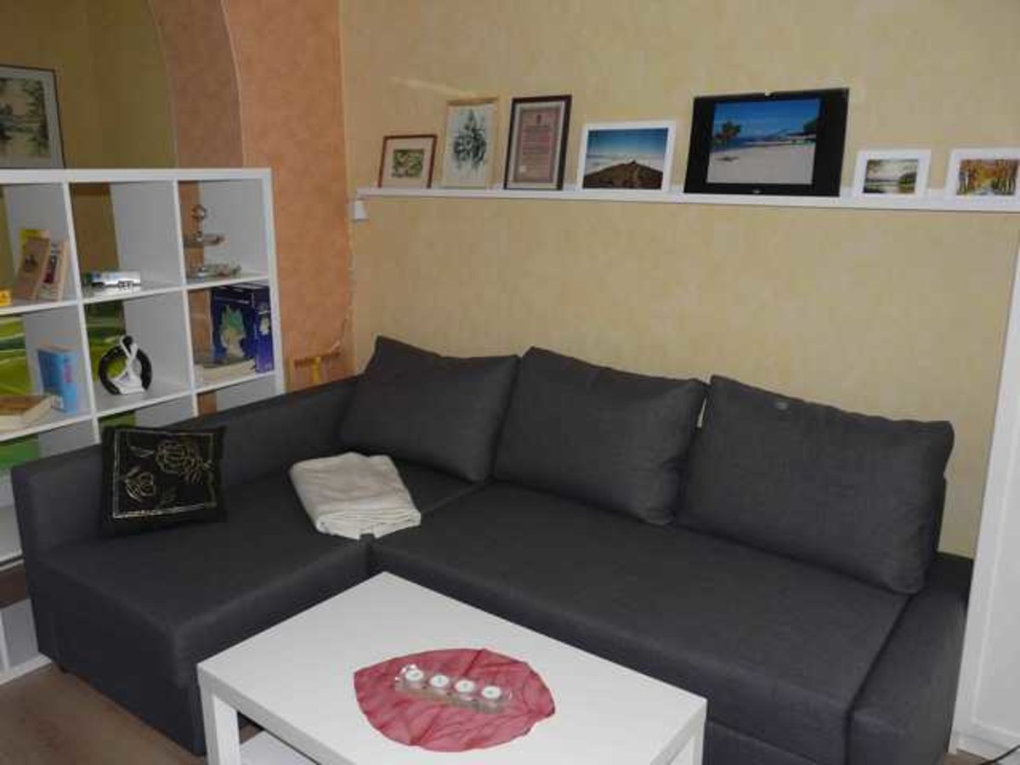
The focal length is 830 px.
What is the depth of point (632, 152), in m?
2.632
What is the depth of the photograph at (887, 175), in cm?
219.6
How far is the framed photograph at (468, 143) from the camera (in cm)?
300.2
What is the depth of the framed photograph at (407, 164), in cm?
319.5
